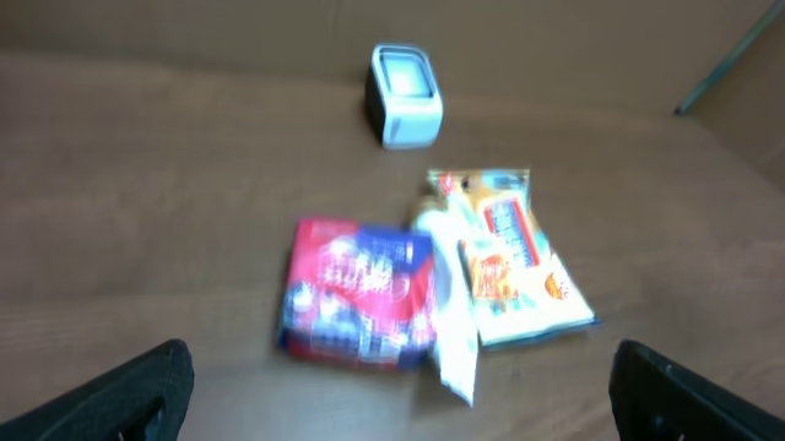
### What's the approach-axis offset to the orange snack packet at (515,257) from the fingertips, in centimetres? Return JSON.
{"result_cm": 30.5}

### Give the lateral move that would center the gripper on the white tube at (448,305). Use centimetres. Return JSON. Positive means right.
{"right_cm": 4.9}

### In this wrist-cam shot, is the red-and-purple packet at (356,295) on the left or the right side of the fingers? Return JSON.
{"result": "left"}

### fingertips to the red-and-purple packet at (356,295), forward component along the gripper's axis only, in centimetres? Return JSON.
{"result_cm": 19.5}

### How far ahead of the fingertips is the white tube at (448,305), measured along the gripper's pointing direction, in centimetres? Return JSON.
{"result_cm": 21.3}

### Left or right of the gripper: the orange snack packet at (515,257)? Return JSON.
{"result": "right"}

